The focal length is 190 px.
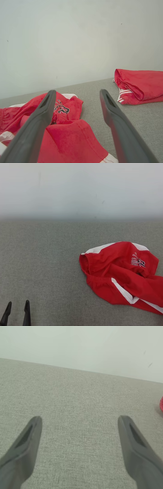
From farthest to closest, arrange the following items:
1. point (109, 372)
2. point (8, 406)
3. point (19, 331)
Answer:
point (109, 372) → point (19, 331) → point (8, 406)

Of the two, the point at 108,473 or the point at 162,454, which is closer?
the point at 108,473

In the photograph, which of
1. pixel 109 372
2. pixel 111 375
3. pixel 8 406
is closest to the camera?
pixel 8 406

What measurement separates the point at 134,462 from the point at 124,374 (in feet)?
1.96

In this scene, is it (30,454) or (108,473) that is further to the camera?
(108,473)

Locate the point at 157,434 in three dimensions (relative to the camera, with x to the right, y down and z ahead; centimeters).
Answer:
(11.1, 3.9, 27.6)

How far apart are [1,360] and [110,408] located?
299 mm

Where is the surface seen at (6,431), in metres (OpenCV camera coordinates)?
(-0.096, 0.030, 0.238)

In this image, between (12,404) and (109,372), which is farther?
(109,372)

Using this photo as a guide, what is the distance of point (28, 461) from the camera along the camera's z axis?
0.276 ft

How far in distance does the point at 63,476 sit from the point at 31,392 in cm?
17.0

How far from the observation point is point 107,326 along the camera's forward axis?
22.76 inches

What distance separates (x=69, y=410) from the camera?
292 millimetres

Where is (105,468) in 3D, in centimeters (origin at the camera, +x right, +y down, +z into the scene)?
(2.7, 7.0, 21.4)

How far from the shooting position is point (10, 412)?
26.8 cm

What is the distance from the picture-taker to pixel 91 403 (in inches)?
12.53

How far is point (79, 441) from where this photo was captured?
0.24m

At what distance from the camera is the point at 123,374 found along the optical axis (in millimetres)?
651

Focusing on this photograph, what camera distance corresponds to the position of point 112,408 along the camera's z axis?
1.029 feet

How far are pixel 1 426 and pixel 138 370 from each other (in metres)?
0.52

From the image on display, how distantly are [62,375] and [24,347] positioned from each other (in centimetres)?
27.1

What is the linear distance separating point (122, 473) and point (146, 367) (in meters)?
0.51

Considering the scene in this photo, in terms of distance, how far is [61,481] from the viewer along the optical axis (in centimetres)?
19.4
